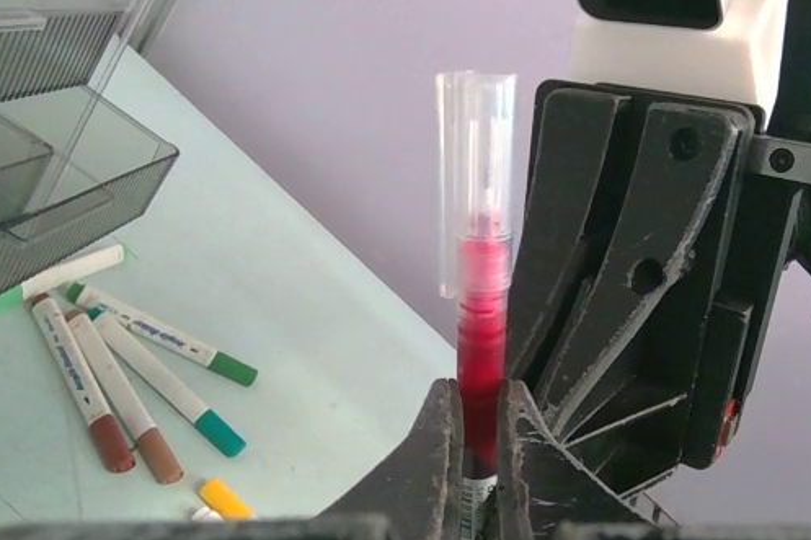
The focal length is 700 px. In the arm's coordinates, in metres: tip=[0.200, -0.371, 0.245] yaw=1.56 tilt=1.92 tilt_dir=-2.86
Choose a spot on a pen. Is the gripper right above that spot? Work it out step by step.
Pen: pixel (480, 312)
Going straight down, the gripper lands: below the image
Offset right in the image ≈ -0.016 m
Offset up in the image ≈ -0.008 m (measured in the arm's xy plane; from this camera angle, the point appears above the landing spot)
Image right, in the arm's axes = (cos(yaw), sin(yaw)) = (cos(1.56), sin(1.56)) = (0.011, 1.000)
Image up, in the arm's axes = (-sin(yaw), cos(yaw)) = (-1.000, 0.011)
Move = offset right × image right + offset up × image up = -0.016 × (0.011, 1.000) + (-0.008) × (-1.000, 0.011) = (0.008, -0.016) m
Target = tip + move = (0.200, -0.371) + (0.008, -0.016) = (0.208, -0.387) m
Length of the move = √(0.008² + (-0.016)²) = 0.018 m
Lined up (within 0.02 m)? 0.018 < 0.02, so yes
